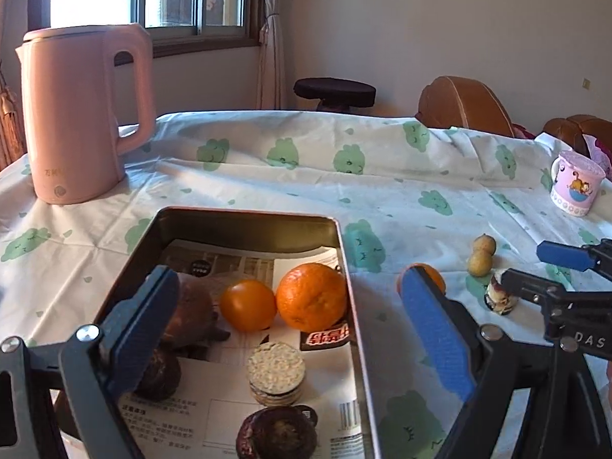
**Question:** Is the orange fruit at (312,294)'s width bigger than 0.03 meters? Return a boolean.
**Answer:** true

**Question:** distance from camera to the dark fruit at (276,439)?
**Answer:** The dark fruit at (276,439) sits 0.099 meters from the camera.

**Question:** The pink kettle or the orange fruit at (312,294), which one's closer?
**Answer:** From the camera's viewpoint, the closer of the orange fruit at (312,294) and the pink kettle is the orange fruit.

